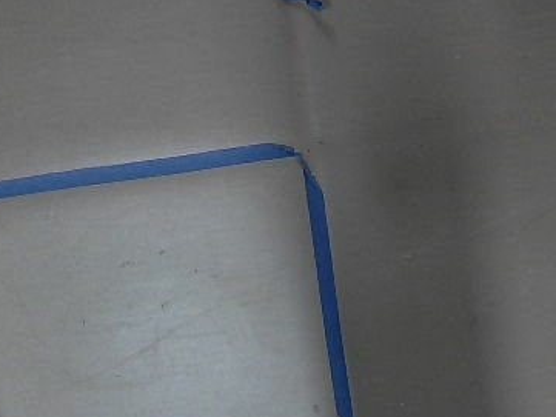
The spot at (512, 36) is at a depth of 16.2 inches.
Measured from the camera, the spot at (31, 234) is 17.2 inches away.
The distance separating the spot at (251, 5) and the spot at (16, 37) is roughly 5.3 inches.
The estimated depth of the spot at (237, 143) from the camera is 16.8 inches.
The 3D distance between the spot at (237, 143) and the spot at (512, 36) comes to 6.7 inches.
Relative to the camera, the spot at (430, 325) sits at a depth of 17.0 inches.
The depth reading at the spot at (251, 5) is 16.4 inches.
